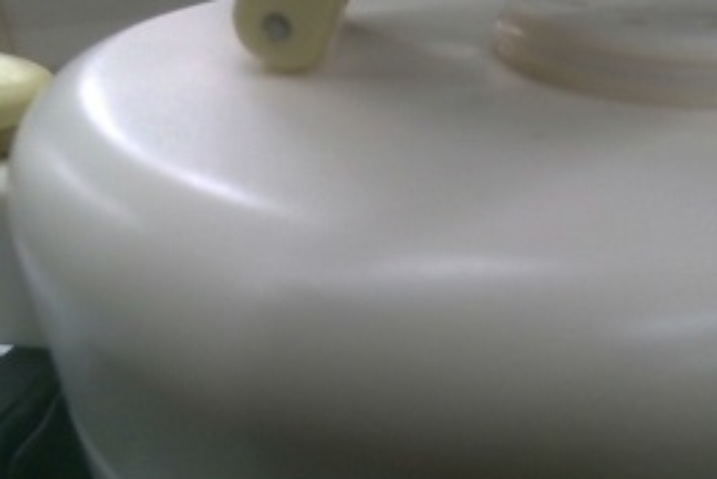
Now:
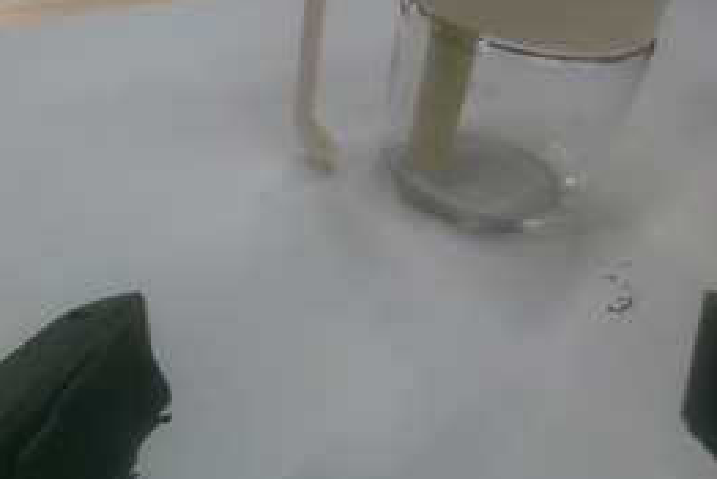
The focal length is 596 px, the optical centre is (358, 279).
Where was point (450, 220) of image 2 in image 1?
out of view
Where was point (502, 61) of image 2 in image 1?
out of view
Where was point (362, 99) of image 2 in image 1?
hidden
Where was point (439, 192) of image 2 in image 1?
out of view
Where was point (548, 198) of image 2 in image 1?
out of view
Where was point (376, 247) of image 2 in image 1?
out of view
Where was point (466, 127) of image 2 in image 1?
out of view
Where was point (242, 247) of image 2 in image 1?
out of view
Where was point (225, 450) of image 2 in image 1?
out of view
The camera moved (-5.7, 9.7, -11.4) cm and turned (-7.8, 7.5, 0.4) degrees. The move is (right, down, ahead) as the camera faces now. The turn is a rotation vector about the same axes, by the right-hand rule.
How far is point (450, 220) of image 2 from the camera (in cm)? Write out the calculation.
Match in image 1: out of view, so can't triangulate
Depth ≈ 22.2 cm
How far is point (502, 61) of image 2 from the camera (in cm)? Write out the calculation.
Match in image 1: out of view, so can't triangulate
Depth ≈ 17.6 cm
